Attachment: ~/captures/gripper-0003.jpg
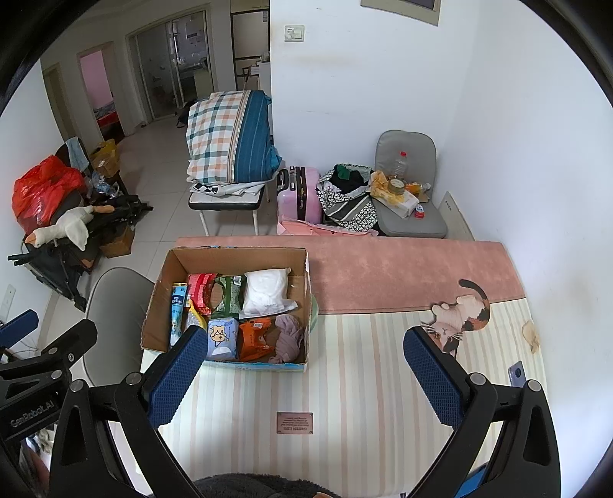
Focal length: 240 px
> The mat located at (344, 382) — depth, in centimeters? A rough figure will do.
45 centimeters.
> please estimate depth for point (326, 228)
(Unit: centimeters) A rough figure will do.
The camera is 123 centimeters from point (326, 228).
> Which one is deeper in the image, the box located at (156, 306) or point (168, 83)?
It's point (168, 83).
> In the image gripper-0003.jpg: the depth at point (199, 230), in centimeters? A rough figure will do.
Roughly 166 centimeters from the viewpoint.
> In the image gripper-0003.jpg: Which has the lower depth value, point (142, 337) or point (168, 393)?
That would be point (168, 393).
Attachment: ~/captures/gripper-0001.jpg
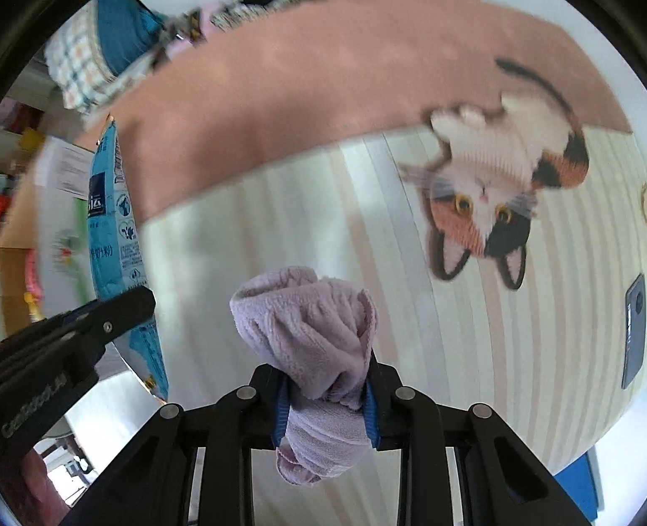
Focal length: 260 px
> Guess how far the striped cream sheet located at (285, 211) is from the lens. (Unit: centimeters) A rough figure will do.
About 18 centimeters.
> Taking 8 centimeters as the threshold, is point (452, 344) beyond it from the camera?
Yes
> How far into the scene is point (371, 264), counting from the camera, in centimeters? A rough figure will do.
Depth: 17 centimeters.
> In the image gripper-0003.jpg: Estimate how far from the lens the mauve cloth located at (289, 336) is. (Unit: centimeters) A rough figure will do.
Depth: 46 centimeters.
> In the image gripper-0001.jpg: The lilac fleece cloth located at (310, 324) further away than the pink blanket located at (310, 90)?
No
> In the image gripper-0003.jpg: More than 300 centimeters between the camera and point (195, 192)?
No
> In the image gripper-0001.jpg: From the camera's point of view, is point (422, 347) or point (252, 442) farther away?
point (422, 347)
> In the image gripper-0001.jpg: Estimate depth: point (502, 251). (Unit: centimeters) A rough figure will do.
About 16 centimeters from the camera.
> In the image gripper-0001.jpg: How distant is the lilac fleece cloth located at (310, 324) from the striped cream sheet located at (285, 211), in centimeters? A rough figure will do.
The distance is about 12 centimeters.
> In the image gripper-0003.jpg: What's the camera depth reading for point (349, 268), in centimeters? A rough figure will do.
About 62 centimeters from the camera.
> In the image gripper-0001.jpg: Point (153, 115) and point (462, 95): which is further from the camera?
I'd go with point (153, 115).
